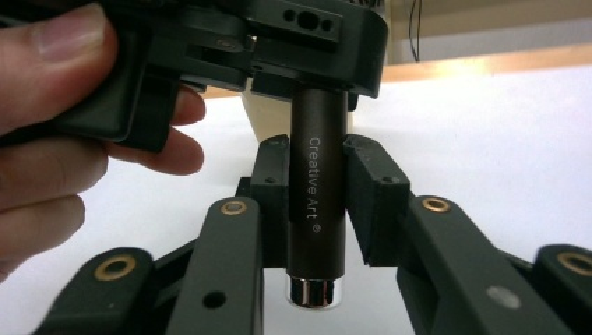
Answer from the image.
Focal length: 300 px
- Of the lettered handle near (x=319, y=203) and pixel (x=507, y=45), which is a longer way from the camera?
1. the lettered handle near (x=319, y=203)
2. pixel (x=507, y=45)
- 2
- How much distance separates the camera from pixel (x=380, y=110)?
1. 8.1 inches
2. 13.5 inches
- 2
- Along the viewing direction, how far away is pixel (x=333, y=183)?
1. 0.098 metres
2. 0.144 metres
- 1
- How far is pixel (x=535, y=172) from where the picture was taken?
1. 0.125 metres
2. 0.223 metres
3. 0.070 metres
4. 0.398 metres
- 2
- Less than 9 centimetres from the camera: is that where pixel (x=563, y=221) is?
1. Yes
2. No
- 2
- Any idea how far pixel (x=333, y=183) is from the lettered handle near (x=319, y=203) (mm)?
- 8 millimetres.
